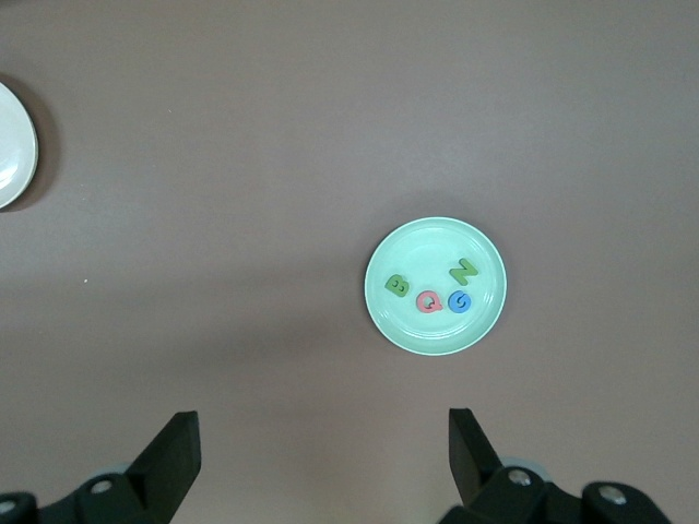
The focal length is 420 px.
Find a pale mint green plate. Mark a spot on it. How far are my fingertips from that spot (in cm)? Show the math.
Where the fingertips would meet: pixel (324, 417), depth ~ 16.4 cm
Pale mint green plate: pixel (435, 257), depth ~ 60.6 cm
Ahead = object depth - fingertip depth = 60.6 - 16.4 = 44.2 cm
Right of the fingertips ~ 13.0 cm
Down from the fingertips ~ -6.9 cm
Straight-line distance = sqrt(ahead**2 + right**2 + down**2) = sqrt(44.2**2 + 13.0**2 + (-6.9)**2) = 46.6 cm
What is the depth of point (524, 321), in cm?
61.8
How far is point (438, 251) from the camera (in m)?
0.604
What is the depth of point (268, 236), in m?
0.613
